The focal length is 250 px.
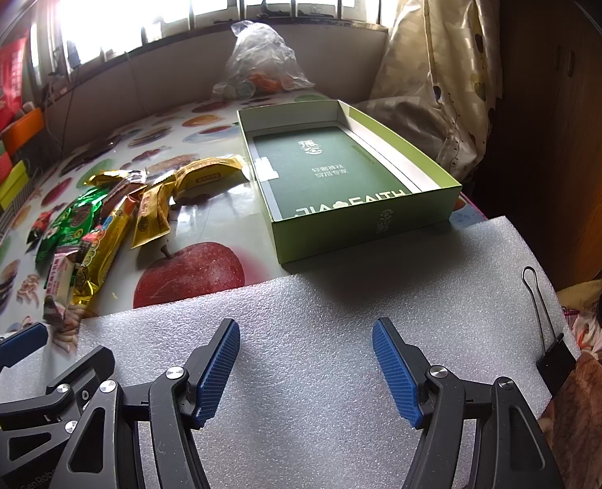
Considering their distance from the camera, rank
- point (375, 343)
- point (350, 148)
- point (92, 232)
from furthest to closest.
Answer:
point (350, 148)
point (92, 232)
point (375, 343)

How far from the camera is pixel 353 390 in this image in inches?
3.88

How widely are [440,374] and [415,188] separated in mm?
186

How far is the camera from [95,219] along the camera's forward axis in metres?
0.195

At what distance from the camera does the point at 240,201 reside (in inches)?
8.17

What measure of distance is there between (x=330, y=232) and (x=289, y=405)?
0.099m

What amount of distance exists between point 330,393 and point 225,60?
0.741 m

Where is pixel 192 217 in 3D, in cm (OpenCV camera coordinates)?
(-9.2, -2.3, 19.5)

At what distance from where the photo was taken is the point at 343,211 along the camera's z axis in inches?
5.51

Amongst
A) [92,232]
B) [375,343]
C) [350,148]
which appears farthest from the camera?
[350,148]

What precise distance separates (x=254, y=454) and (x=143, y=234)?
0.173m

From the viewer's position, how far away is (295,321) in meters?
0.125

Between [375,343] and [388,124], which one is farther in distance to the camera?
[388,124]

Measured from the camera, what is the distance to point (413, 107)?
1.740 ft

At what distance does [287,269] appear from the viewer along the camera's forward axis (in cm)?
15.6

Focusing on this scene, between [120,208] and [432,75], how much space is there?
67.2 cm

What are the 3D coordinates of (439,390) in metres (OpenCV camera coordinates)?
(0.043, 0.045, 0.058)

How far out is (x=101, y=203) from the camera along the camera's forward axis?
0.210 meters

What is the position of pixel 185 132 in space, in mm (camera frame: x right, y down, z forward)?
(-194, -192, 357)

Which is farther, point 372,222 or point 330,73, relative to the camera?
point 330,73

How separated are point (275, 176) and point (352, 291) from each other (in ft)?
0.454

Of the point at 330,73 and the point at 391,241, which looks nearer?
the point at 391,241

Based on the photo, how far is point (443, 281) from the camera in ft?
0.448
